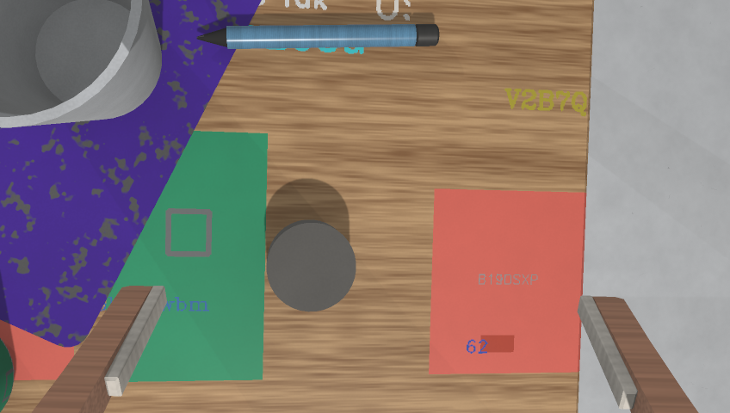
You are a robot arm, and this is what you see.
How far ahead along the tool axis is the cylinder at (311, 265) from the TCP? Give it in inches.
4.9 inches.

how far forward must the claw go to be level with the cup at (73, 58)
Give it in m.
0.164 metres.

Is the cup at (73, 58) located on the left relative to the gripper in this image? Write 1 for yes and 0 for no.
1

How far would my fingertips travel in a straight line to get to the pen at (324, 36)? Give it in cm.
18.1 centimetres.

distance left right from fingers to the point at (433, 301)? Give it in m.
0.028 metres to the right.

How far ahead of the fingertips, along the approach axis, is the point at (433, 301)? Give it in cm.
14.4 centimetres.

